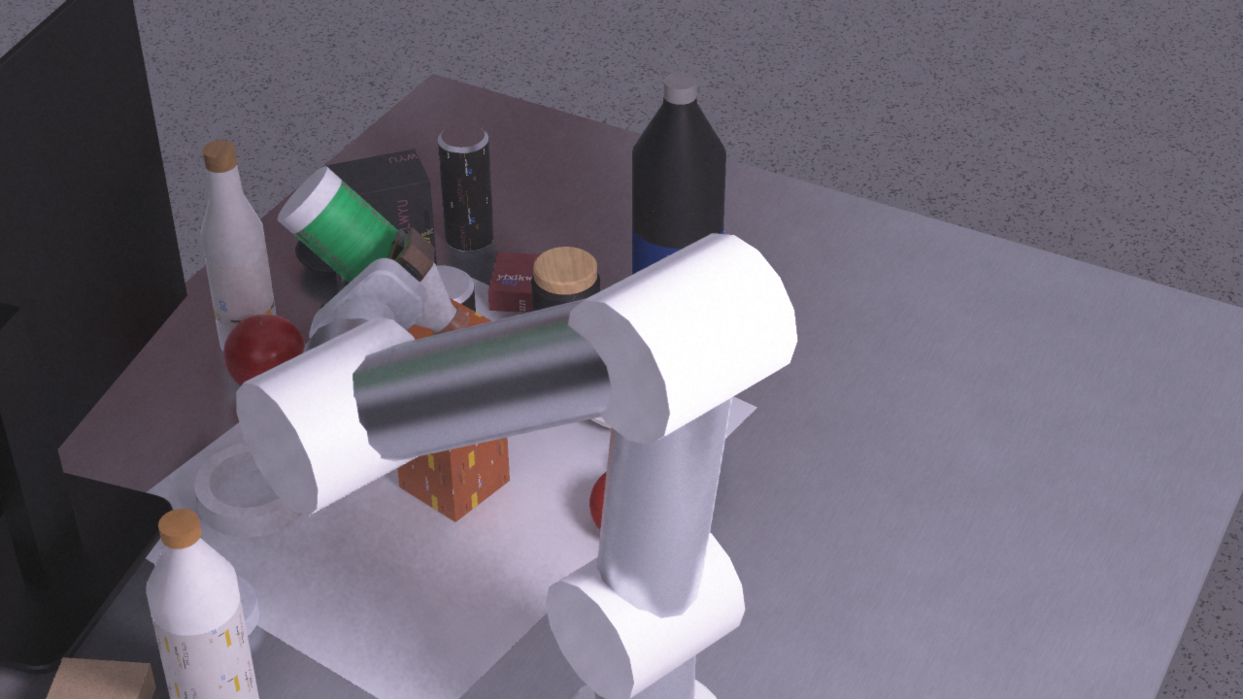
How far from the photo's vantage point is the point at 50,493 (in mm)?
1635

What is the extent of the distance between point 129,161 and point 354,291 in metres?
0.38

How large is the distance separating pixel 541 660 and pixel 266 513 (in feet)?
0.97

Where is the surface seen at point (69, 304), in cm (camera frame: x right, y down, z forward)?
(-47.5, -3.9, 165.4)

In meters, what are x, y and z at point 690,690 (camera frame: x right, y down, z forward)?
(0.053, 0.260, 1.465)

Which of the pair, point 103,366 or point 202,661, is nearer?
point 202,661

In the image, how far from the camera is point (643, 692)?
4.703 ft

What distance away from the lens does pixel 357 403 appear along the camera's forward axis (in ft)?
4.20

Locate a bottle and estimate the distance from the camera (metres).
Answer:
(198, 615), 1.456 metres

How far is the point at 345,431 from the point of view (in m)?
1.28

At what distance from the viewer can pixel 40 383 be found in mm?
1586

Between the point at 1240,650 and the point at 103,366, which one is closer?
the point at 103,366

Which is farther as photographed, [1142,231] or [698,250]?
[1142,231]

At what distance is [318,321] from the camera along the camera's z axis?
144.7 centimetres

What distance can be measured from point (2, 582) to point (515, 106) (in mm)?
894

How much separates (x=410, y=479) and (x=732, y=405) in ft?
1.07

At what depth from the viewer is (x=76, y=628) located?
5.352ft

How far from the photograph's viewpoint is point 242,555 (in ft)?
5.62
